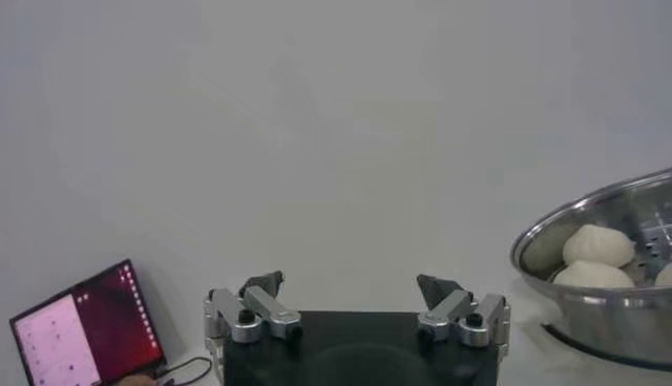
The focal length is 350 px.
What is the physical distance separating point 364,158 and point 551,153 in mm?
363

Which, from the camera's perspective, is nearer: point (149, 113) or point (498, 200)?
point (498, 200)

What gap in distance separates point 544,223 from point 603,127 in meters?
0.302

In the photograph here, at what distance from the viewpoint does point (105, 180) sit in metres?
0.831

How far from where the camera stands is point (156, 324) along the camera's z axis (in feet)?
2.755

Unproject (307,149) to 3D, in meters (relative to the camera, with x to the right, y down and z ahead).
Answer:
(-0.066, -0.097, 0.743)

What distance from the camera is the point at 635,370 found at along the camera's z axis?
0.972 ft

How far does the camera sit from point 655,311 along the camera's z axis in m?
0.269

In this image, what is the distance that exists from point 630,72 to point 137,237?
3.590 ft

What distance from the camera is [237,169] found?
30.43 inches

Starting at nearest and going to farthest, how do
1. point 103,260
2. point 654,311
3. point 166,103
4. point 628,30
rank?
point 654,311
point 628,30
point 166,103
point 103,260

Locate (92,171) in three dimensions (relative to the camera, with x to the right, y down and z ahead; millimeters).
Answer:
(-596, -56, 834)

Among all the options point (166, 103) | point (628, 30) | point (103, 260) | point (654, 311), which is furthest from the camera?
point (103, 260)

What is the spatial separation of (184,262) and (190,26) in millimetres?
538

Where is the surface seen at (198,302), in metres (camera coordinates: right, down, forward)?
(-0.331, 0.258, 0.821)

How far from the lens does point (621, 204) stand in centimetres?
48.0

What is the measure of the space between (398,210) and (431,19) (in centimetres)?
38.4

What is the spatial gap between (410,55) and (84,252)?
905 millimetres

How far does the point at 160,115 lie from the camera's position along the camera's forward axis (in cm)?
79.1

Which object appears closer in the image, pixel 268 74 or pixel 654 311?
pixel 654 311

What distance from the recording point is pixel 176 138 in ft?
2.590

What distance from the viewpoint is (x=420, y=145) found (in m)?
0.703

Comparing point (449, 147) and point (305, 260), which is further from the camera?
point (305, 260)
